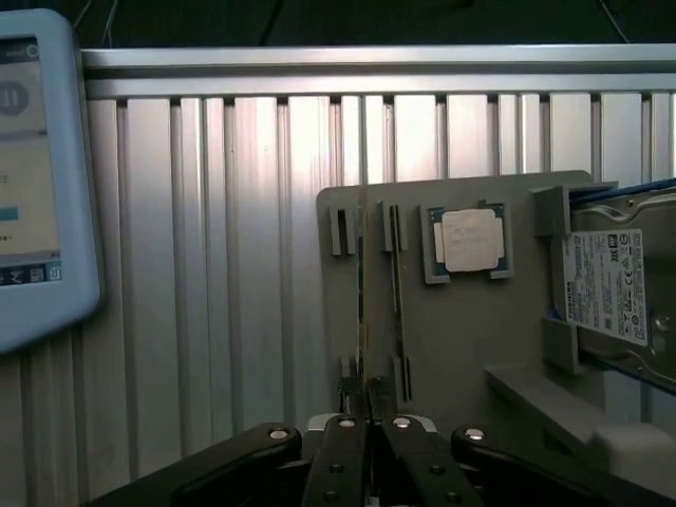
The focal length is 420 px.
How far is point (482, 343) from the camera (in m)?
0.31
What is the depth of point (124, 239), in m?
0.31
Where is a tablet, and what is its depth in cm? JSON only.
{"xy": [31, 179], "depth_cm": 27.6}
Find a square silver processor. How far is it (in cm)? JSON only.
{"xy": [468, 240], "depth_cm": 29.2}
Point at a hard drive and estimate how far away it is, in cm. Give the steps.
Pixel: (614, 297)
Edges: (614, 190), (614, 367)
Apparent size = 367 - 190 = 177 px
Physical size ~ 10.3 cm
Distance from the camera = focal length * physical size / apparent size = 420 * 10.3 / 177 = 24.4 cm
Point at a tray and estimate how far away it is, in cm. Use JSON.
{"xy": [466, 338], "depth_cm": 30.6}
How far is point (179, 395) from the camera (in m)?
0.31
